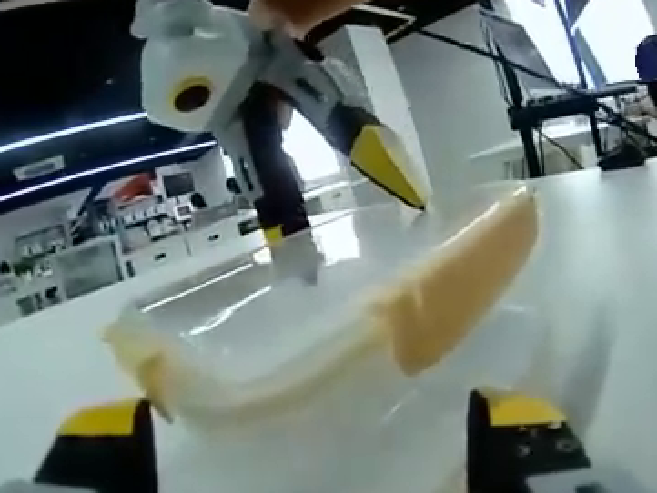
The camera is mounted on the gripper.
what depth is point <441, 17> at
4.45 m
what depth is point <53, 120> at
3.64 m
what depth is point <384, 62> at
4.59 m
